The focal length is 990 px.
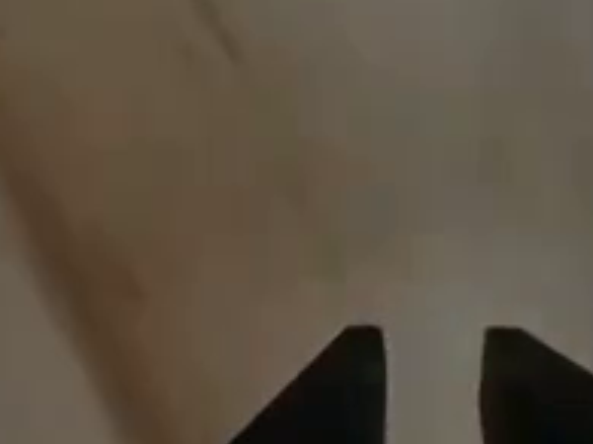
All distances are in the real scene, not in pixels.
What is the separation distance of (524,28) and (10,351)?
0.247ft

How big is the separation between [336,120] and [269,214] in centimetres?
1.4

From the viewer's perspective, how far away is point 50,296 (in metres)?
0.123

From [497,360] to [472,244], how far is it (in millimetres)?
31

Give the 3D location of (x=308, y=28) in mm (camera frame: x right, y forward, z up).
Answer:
(2, 118, 23)

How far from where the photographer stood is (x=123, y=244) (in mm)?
122

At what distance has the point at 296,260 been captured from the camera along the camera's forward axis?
126 mm

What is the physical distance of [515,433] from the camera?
0.091 metres

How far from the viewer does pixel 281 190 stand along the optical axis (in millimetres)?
123

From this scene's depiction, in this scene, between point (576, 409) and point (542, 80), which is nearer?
point (576, 409)

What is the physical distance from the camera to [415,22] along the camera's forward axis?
0.391 feet

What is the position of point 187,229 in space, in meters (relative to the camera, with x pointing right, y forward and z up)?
(-0.013, 0.123, -0.001)

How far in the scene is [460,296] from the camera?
13.0 cm

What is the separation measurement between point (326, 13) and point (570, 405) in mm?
57

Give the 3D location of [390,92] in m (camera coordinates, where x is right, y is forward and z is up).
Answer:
(0.012, 0.121, 0.016)

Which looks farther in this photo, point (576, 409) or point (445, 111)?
point (445, 111)

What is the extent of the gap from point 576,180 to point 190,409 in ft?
0.192

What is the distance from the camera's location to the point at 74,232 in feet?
0.397

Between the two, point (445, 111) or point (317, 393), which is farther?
point (445, 111)

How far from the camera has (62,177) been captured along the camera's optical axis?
119mm
